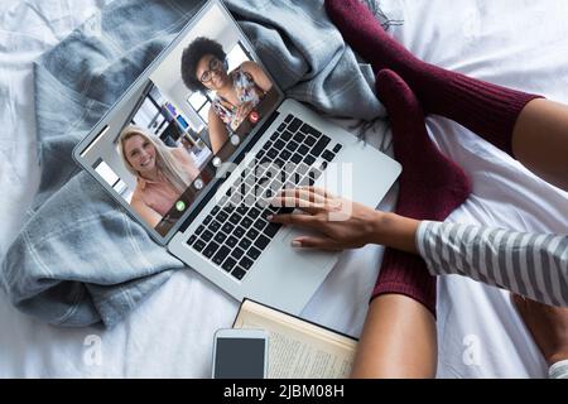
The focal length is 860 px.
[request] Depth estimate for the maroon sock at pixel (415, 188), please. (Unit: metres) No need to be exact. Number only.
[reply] 1.32
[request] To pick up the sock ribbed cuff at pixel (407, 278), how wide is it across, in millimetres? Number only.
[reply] 92
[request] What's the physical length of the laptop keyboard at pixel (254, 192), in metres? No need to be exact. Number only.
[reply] 0.25
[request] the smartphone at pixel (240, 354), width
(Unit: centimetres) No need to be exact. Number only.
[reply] 7
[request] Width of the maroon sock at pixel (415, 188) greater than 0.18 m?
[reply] no
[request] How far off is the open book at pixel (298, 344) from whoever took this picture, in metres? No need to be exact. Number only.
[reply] 1.18
